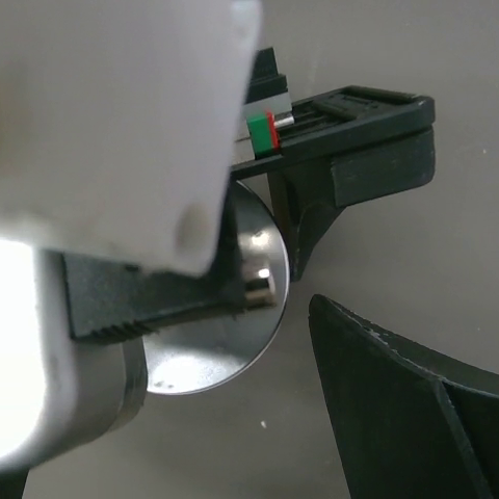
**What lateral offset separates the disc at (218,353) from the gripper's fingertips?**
The lateral shift required before the jaws line up with the disc at (218,353) is 1.1 cm to the right.

